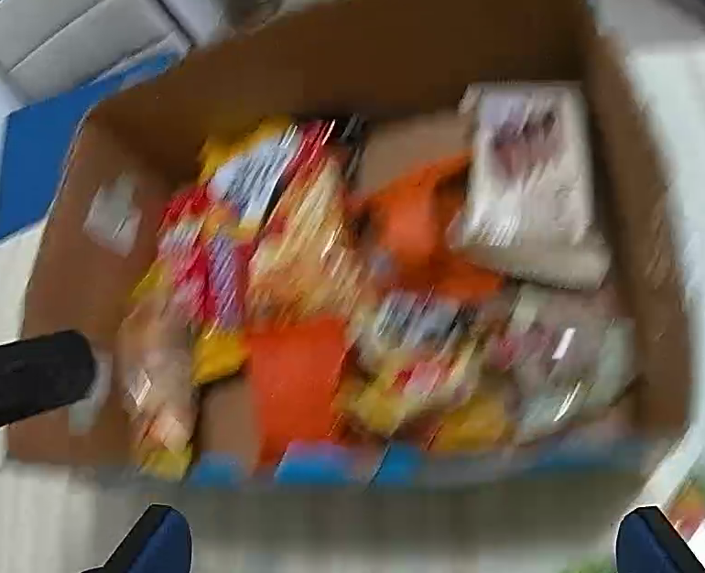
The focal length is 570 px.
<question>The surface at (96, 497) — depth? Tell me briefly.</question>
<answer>35.7 centimeters.</answer>
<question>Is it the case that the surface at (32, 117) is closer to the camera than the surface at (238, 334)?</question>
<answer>No</answer>
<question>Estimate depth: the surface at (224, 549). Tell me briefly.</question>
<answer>Maybe 29.9 centimeters.</answer>
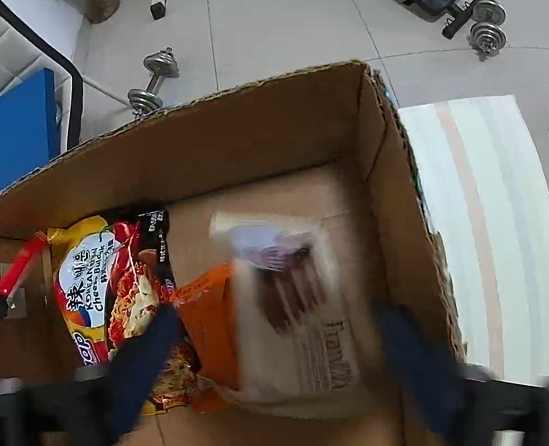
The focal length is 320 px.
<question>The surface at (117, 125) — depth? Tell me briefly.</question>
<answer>110.2 centimeters.</answer>
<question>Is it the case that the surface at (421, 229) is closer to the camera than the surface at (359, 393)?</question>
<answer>Yes</answer>
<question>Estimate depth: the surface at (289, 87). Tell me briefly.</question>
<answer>Maybe 12.1 centimeters.</answer>
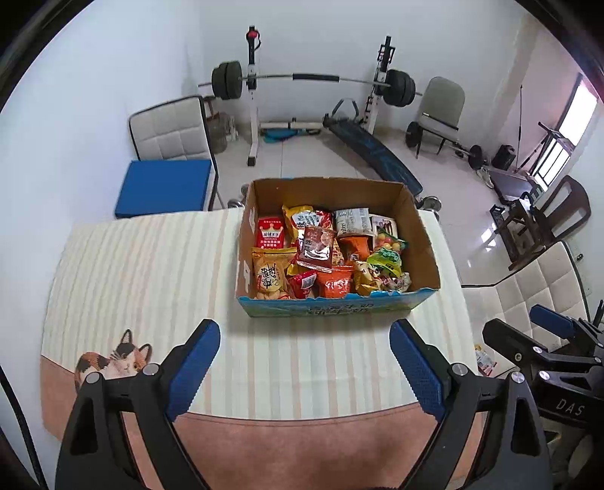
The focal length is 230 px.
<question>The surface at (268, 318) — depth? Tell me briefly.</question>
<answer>40.6 centimeters.</answer>
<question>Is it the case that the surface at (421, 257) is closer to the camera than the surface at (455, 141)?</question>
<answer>Yes</answer>
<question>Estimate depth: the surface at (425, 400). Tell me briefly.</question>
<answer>Maybe 6.9 centimeters.</answer>
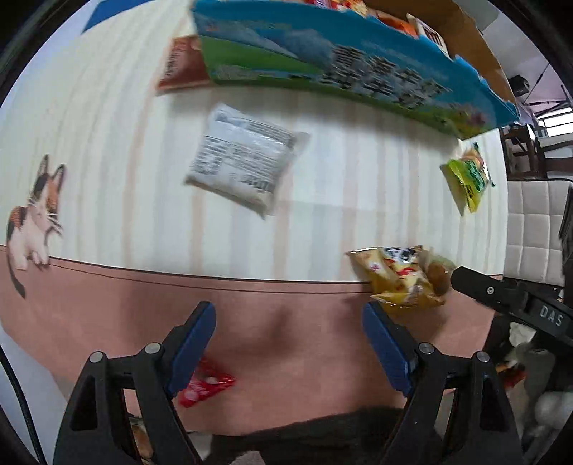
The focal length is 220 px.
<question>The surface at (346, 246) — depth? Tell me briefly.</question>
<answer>20.0 centimeters.</answer>
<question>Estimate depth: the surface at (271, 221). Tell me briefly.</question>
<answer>Maybe 19.0 centimeters.</answer>
